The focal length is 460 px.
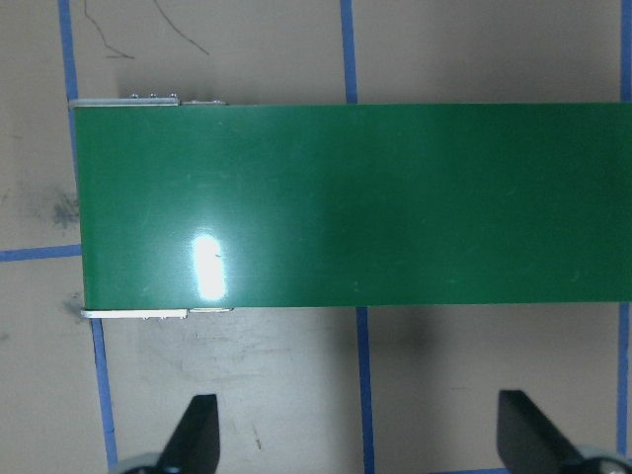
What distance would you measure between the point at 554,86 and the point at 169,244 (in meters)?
0.354

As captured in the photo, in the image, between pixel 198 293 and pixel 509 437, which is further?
pixel 198 293

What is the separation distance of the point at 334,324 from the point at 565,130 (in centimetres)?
24.7

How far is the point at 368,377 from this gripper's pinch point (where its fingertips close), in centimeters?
27.6

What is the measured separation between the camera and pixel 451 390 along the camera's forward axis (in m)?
0.426

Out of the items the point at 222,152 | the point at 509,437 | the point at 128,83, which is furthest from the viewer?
the point at 128,83

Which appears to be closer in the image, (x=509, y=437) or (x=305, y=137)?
(x=509, y=437)

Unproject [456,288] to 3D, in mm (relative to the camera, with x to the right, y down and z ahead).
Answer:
(105, 41, 351)

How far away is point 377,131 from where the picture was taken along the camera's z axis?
0.340 meters

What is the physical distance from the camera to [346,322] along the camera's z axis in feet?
1.374

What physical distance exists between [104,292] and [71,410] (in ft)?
0.520

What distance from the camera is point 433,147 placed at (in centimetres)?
34.3

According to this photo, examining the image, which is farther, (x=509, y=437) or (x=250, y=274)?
(x=250, y=274)

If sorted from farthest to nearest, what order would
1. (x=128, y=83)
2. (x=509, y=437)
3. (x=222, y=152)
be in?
(x=128, y=83) → (x=222, y=152) → (x=509, y=437)

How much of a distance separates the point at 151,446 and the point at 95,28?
0.381 metres

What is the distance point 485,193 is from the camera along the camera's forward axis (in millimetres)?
348

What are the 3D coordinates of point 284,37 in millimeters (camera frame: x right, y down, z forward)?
(-31, -173, 396)

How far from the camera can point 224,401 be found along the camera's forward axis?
42.5 cm

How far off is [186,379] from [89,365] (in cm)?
9.0

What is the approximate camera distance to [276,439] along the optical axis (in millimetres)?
429

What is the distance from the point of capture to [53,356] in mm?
419

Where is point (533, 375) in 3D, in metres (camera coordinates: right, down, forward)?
(0.199, 0.130, 0.426)

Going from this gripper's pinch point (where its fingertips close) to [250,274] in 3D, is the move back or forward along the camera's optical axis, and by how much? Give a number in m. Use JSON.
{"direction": "forward", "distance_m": 0.186}

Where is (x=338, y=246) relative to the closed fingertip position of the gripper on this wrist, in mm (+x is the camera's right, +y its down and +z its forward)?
(2, -51, 186)

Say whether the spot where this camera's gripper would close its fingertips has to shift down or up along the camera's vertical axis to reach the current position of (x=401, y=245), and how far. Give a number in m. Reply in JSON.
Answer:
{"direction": "up", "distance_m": 0.051}

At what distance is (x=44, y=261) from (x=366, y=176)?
11.76 inches

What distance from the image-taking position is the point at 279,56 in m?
0.397
